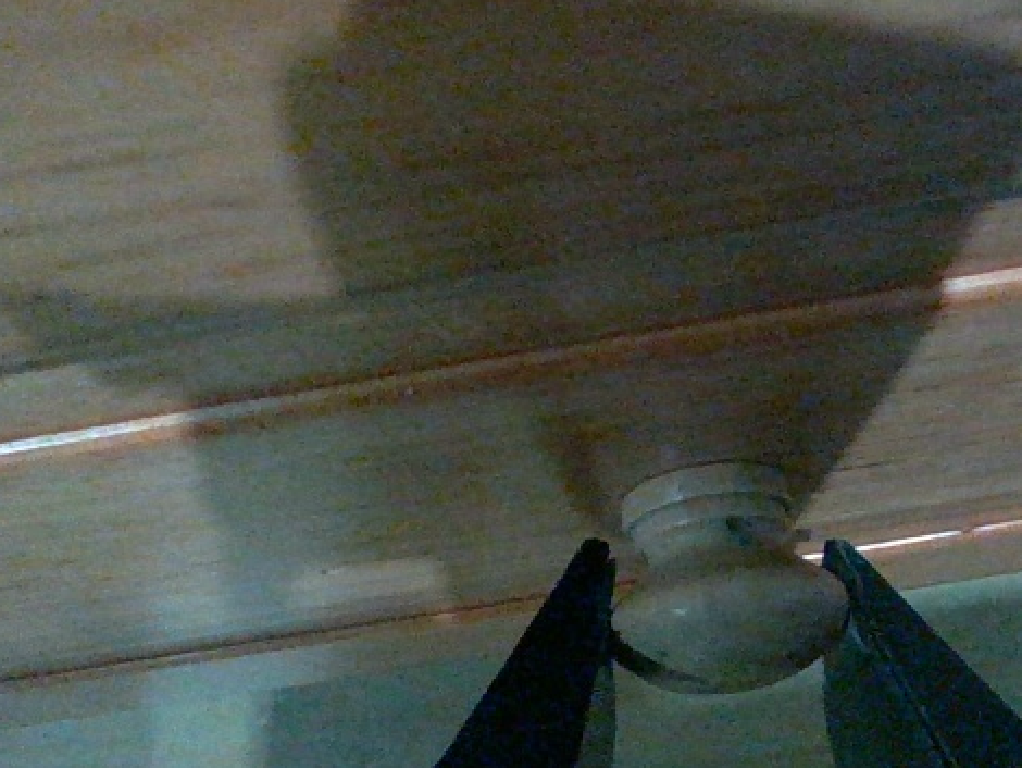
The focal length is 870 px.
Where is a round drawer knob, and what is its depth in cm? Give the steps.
Pixel: (727, 616)
Edges: (676, 470), (759, 685)
Size in pixels = sqrt((759 - 676)^2 + (685 - 470)^2) = 230 px
Actual size: about 2.3 cm
Distance = focal length * actual size / size in pixels = 870 * 2.3 / 230 = 8.7 cm
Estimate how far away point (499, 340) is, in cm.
7.0
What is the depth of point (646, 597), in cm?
8.2
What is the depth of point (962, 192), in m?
0.06
